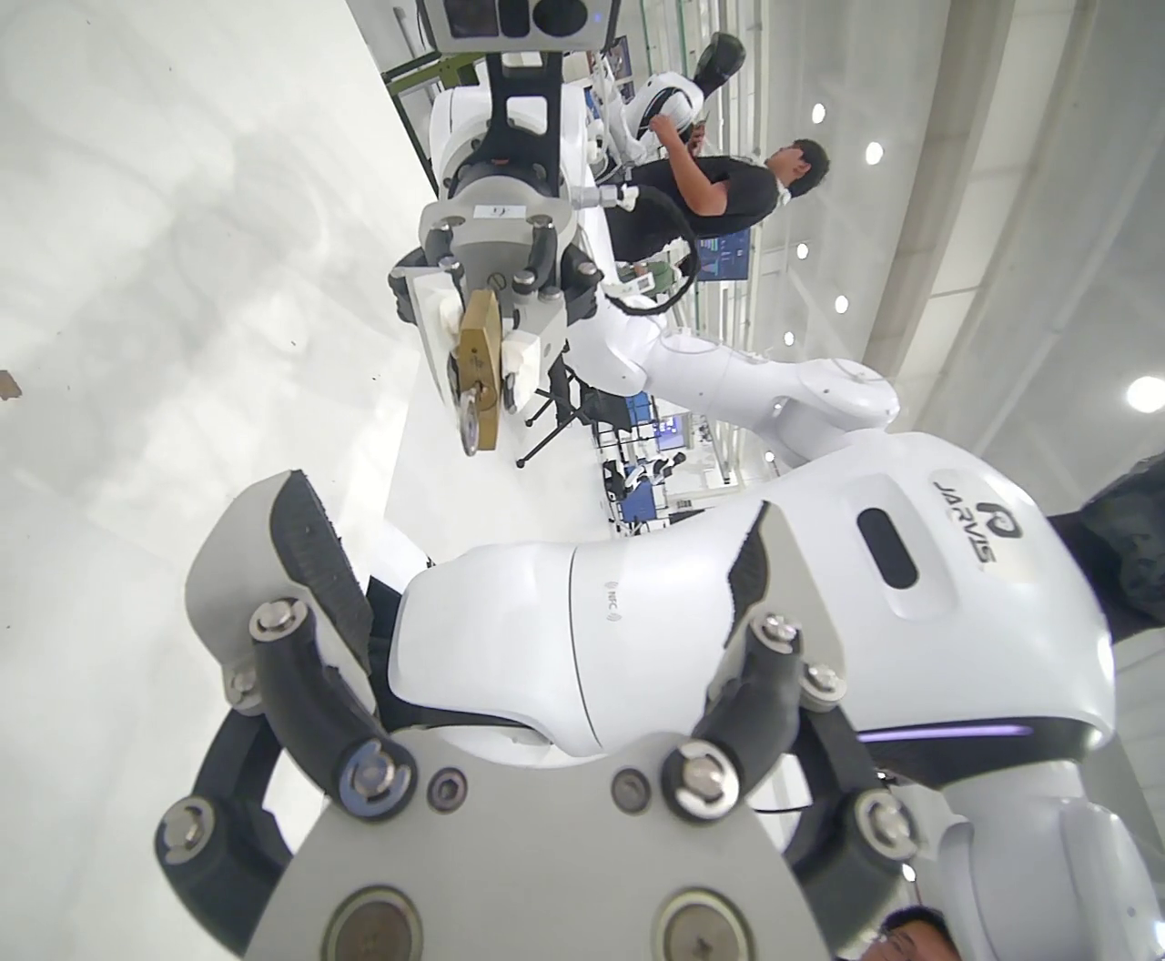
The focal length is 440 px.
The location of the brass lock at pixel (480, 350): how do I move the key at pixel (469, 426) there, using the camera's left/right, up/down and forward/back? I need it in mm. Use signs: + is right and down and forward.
(+6, -21, -13)
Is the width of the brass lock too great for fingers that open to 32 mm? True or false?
false
